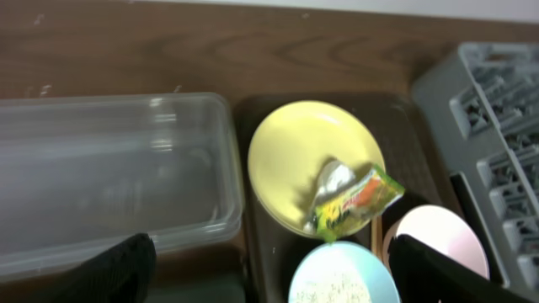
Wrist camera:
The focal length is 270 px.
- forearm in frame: no
- wrapper (x, y): <358, 200>
